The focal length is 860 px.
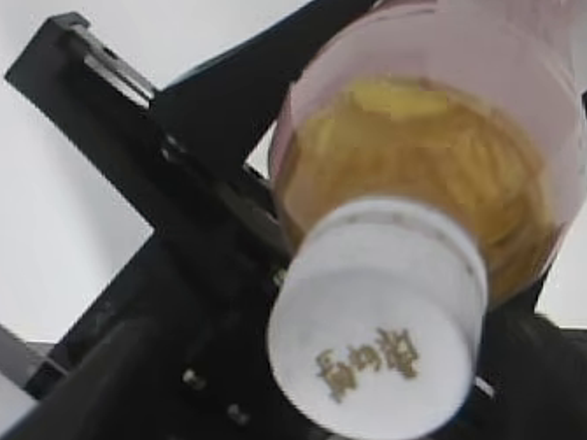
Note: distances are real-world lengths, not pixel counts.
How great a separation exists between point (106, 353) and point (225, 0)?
311 millimetres

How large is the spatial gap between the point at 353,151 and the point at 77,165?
418 mm

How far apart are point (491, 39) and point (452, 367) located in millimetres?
66

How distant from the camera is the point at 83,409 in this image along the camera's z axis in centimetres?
9.3

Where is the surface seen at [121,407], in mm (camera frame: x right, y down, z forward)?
(-19, 21, 97)

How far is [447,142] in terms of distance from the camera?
0.125 meters

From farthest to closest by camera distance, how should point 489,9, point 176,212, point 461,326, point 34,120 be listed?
point 34,120
point 176,212
point 489,9
point 461,326

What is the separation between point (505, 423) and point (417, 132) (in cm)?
4.3

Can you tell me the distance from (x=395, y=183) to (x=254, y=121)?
0.065 m

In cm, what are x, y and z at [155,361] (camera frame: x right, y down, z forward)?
(-1.8, 1.8, 11.2)

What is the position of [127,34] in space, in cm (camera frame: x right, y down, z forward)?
(-8.4, -9.5, 44.1)

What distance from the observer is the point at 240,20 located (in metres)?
0.395

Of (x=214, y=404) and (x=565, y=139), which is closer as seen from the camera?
(x=565, y=139)

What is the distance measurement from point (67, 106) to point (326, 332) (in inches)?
4.22

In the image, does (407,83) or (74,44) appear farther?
(74,44)

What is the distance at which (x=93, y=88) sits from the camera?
0.190 meters

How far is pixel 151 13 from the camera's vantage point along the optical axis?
1.392ft

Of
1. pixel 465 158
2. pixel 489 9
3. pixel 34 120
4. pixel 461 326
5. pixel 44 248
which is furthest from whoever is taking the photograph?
pixel 44 248

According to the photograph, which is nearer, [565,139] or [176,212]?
[565,139]

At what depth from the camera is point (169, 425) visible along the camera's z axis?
121mm

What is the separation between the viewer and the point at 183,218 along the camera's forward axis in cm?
18.8

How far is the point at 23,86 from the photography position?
7.52 inches

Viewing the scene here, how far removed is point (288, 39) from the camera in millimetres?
176
